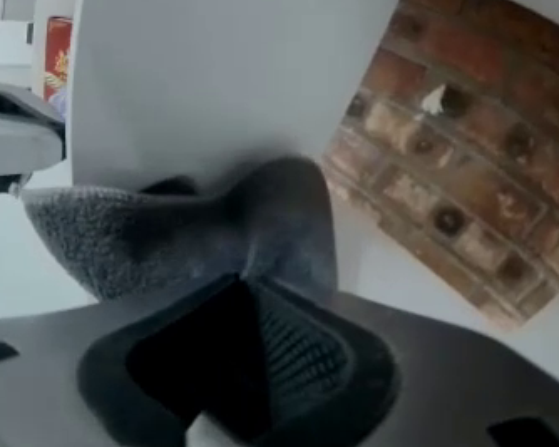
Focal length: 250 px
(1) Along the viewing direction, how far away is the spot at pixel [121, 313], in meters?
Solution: ~0.070 m
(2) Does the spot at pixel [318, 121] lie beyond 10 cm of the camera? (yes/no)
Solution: yes
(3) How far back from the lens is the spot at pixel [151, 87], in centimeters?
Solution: ~8.0 cm
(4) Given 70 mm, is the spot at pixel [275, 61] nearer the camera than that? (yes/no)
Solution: no
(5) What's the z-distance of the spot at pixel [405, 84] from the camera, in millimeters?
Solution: ~247 mm
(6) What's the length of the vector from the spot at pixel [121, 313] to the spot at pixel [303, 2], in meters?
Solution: ~0.155 m
